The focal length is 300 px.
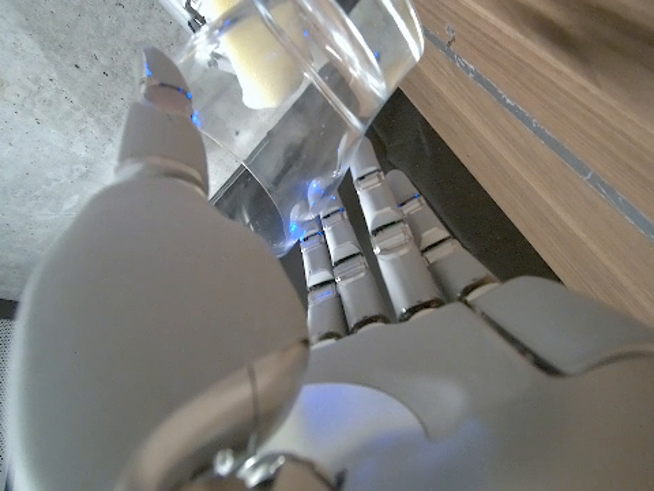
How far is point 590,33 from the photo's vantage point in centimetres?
16.6

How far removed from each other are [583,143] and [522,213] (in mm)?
218

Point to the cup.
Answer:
(303, 62)

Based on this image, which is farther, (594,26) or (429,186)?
(429,186)

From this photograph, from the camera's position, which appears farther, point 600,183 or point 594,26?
point 600,183

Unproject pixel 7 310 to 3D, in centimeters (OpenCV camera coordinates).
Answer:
(-123.9, 23.1, 116.0)

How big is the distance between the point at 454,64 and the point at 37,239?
4.390 feet

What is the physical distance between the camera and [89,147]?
882 mm

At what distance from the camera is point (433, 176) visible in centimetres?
58.8

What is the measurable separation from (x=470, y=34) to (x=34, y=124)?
3.403 feet

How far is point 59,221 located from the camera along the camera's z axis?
1017 mm

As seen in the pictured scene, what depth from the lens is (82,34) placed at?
0.704 meters

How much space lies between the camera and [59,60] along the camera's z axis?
72.0cm

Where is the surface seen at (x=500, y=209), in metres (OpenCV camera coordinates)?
(0.286, -0.054, 0.503)

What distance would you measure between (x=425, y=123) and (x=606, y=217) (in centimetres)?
44.6

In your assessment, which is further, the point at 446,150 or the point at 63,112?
the point at 63,112

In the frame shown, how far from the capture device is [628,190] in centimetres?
20.8

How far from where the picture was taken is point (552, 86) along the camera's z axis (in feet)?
0.720
